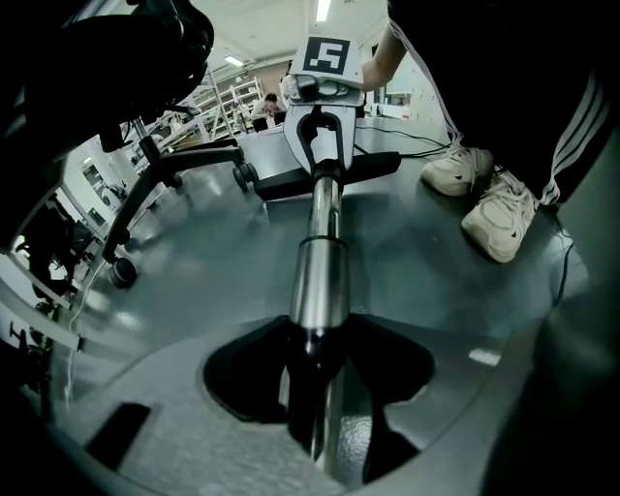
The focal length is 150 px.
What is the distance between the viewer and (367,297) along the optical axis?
0.152 meters

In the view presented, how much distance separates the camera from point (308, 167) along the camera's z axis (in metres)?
0.202
